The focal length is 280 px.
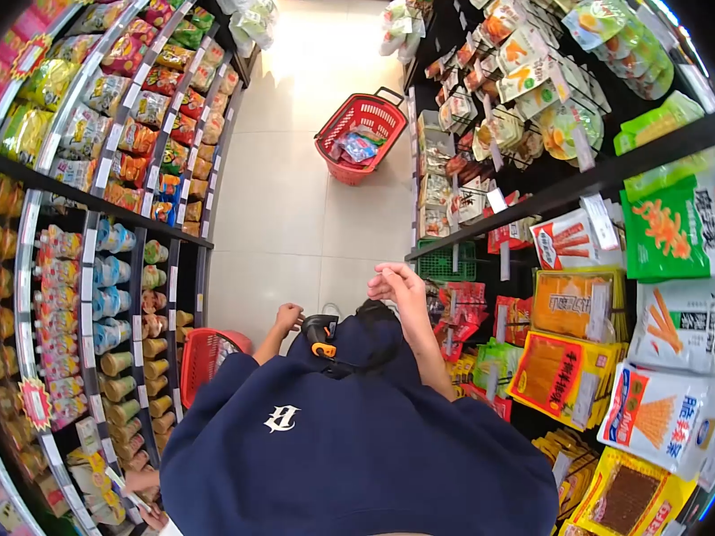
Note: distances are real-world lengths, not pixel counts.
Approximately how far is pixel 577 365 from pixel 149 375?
1.424 meters

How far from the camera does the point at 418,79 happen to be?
1.403 meters

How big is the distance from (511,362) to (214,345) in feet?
4.591

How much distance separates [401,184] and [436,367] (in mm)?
1360

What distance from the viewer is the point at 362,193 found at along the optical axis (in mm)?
1576

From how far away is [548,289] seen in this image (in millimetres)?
572

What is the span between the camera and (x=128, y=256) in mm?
742

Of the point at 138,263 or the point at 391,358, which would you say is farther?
the point at 138,263

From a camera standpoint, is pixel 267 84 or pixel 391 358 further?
pixel 267 84

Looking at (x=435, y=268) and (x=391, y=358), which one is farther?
(x=435, y=268)

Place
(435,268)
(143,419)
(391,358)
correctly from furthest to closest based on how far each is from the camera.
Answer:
(435,268) > (143,419) > (391,358)

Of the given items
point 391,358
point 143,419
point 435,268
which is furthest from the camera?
point 435,268

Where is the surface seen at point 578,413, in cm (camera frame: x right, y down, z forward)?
(40.0, 24.7, 31.9)

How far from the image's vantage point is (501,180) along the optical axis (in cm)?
118.8

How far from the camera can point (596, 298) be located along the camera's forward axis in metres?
0.339

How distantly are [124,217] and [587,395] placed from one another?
4.594ft

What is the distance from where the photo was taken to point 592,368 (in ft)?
1.237

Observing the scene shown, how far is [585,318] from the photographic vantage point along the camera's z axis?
44.6 centimetres

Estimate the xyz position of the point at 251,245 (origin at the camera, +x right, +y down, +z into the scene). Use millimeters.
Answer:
(-683, -152, 1686)

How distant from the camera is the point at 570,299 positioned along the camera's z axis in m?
0.498

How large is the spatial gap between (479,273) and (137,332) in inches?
63.59

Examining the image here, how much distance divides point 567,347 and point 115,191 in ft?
4.653

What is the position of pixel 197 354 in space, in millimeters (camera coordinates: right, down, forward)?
(-808, 431, 1176)
